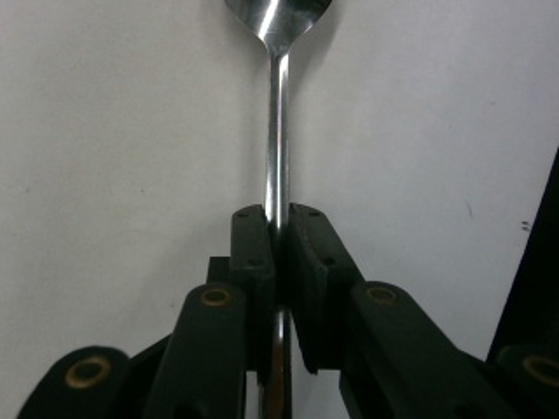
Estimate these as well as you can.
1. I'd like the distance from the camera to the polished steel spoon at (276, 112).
9.1 centimeters
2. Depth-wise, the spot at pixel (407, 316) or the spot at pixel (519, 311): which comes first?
The spot at pixel (407, 316)
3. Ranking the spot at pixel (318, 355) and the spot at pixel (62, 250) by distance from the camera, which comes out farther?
The spot at pixel (62, 250)
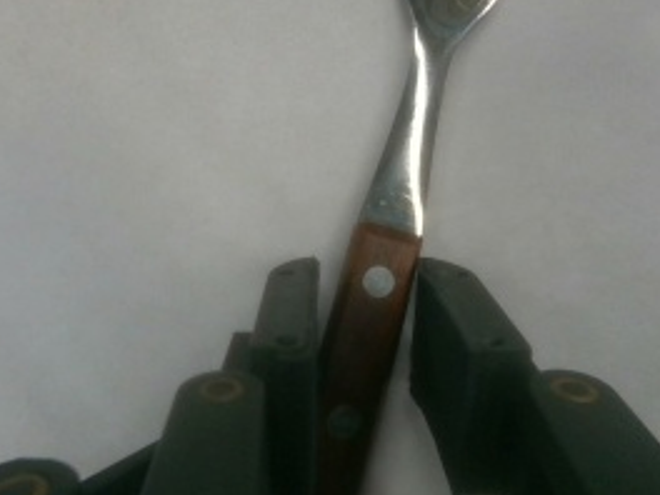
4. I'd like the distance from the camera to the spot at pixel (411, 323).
9.3 centimeters
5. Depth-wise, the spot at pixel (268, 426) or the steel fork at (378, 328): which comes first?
The spot at pixel (268, 426)
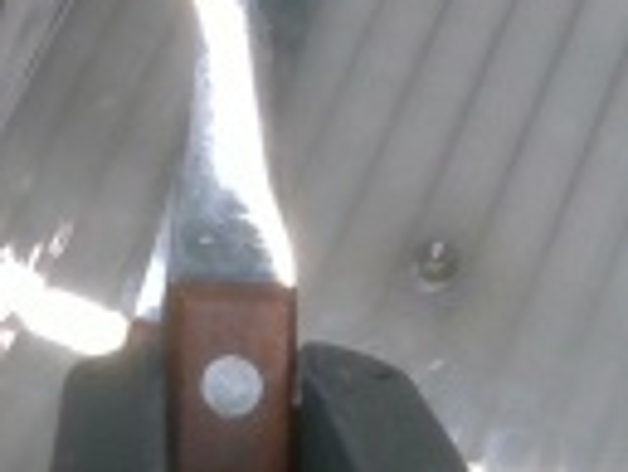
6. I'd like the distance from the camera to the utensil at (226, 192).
9.4 centimeters
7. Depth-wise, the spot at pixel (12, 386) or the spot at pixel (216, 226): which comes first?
The spot at pixel (216, 226)
